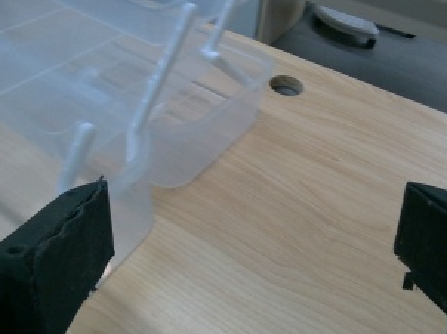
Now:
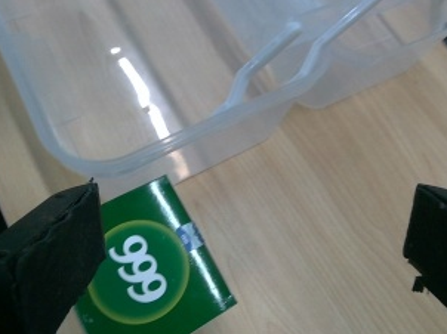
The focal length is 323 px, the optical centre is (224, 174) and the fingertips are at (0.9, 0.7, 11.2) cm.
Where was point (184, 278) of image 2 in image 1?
out of view
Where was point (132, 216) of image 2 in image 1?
out of view
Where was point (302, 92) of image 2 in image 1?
[137, 175]
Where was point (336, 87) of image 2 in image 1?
[193, 158]
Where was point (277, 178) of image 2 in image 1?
[173, 265]
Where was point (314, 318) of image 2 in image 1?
out of view
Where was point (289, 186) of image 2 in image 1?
[188, 268]
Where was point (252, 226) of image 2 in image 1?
[164, 328]
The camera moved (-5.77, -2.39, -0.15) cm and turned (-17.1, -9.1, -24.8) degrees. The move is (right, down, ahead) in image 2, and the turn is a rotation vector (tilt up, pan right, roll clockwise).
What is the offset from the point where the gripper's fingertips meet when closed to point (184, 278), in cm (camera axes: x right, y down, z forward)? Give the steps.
In image 1: out of view, so can't triangulate
Estimated depth: about 17.5 cm
Right of the camera = (x - centre x) * depth / focal length = (184 - 224) * 17.5 / 323 = -2.2 cm
Down from the camera = (y - centre y) * depth / focal length = (278 - 174) * 17.5 / 323 = 5.6 cm
From the fingertips = (right, down, depth) - fingertips = (-2.2, 5.6, 17.5) - (0.9, 0.7, 11.2) = (-3.1, 4.9, 6.3) cm
Between the fingers? no
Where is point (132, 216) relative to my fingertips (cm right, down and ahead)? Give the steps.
In image 1: out of view, so can't triangulate
Estimated depth: about 18.2 cm
Right of the camera = (x - centre x) * depth / focal length = (132 - 224) * 18.2 / 323 = -5.2 cm
Down from the camera = (y - centre y) * depth / focal length = (216 - 174) * 18.2 / 323 = 2.4 cm
From the fingertips = (right, down, depth) - fingertips = (-5.2, 2.4, 18.2) - (0.9, 0.7, 11.2) = (-6.1, 1.7, 7.0) cm
Between the fingers? no
